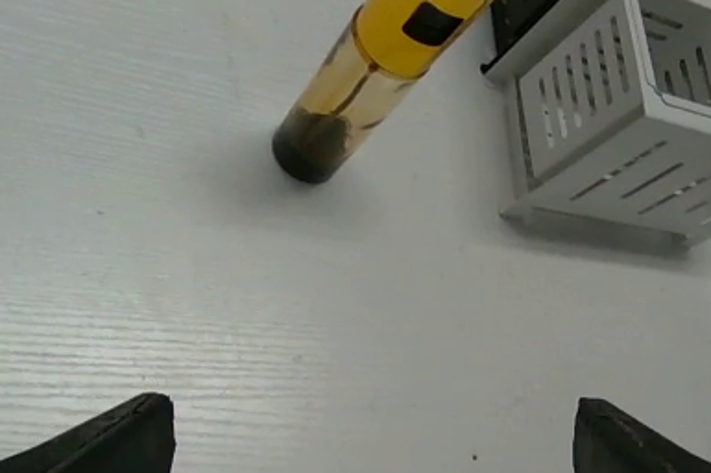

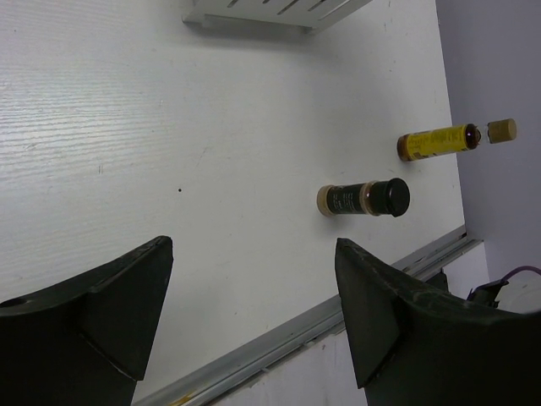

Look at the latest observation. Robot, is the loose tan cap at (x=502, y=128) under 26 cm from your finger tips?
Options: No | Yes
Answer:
No
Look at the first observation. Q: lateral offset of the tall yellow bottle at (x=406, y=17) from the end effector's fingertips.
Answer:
Right: 0.8 cm
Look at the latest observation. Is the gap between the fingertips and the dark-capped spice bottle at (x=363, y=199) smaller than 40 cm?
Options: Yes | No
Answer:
Yes
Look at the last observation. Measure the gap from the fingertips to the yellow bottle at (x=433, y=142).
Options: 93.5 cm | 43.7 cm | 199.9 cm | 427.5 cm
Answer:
43.7 cm
